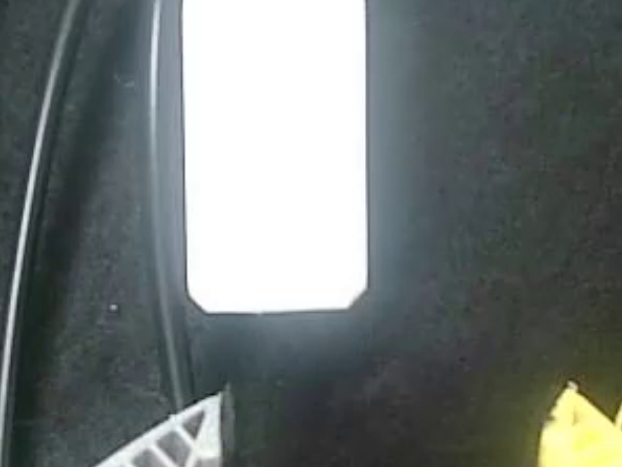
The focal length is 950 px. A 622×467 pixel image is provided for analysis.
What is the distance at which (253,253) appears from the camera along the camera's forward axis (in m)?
0.111

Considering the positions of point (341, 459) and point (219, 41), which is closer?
point (219, 41)

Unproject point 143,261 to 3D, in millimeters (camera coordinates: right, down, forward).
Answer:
(-24, 4, 140)

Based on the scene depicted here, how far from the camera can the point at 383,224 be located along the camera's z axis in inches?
5.50

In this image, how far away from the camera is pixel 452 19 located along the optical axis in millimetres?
140

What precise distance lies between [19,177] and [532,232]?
75mm

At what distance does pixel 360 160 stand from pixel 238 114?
15 mm

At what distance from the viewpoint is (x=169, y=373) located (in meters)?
0.134

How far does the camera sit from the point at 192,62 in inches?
4.36

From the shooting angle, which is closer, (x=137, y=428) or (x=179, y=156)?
(x=179, y=156)

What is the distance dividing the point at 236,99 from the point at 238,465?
58 millimetres

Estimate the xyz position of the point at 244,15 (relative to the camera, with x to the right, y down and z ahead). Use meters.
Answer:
(-0.008, -0.025, 0.111)

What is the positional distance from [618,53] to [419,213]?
0.037 m

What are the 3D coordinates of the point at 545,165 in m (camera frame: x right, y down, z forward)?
(0.034, -0.010, 0.139)

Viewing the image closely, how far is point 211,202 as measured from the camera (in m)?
0.111

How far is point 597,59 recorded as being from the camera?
13.9 cm

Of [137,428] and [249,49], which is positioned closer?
[249,49]

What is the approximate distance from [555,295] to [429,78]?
0.120ft

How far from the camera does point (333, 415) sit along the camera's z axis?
0.139 meters

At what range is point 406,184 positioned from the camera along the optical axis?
0.140 meters

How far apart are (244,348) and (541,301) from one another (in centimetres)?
4.4
